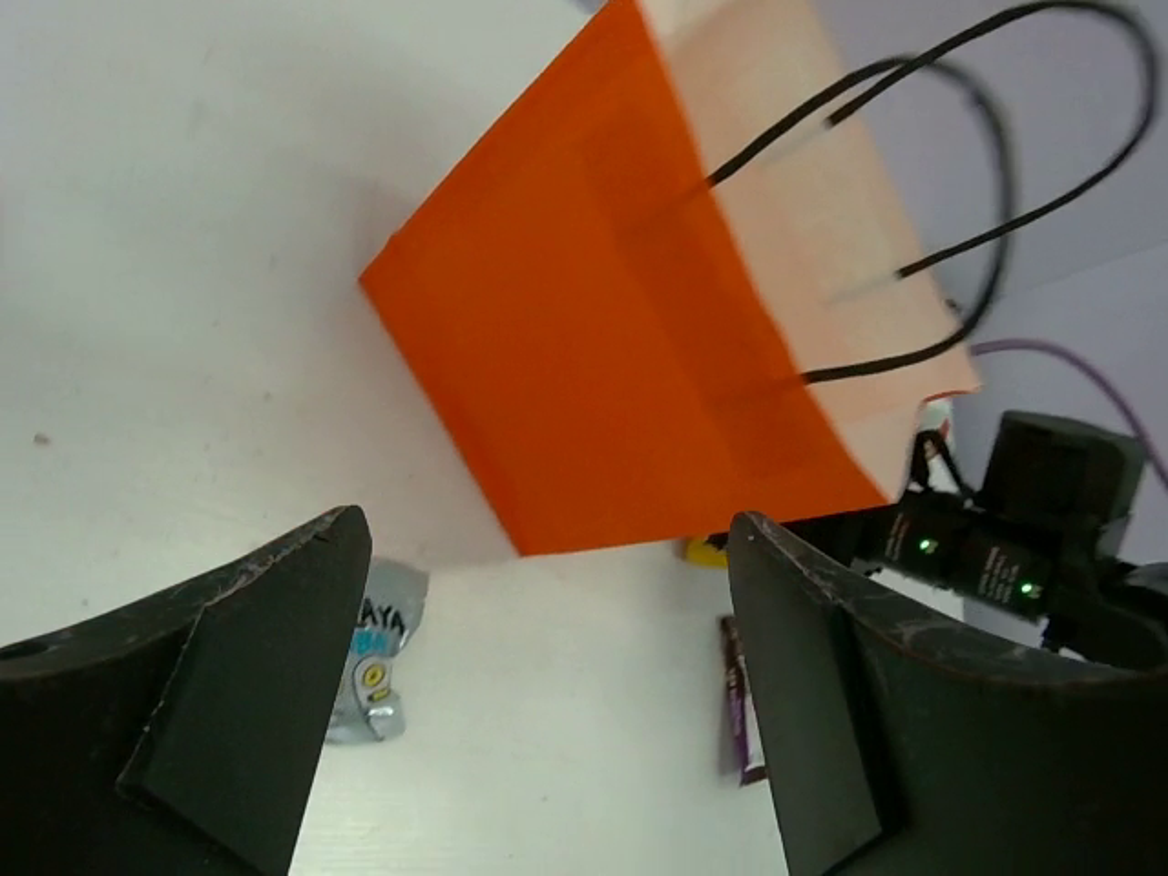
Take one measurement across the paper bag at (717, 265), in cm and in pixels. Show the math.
True size ≈ 27.5 cm
Opposite edges: (428, 392), (891, 189)
Size in the image = √((891 - 428)² + (392 - 189)²) = 506 px
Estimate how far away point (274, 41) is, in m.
0.448
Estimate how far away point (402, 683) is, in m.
0.412
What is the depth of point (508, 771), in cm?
43.9
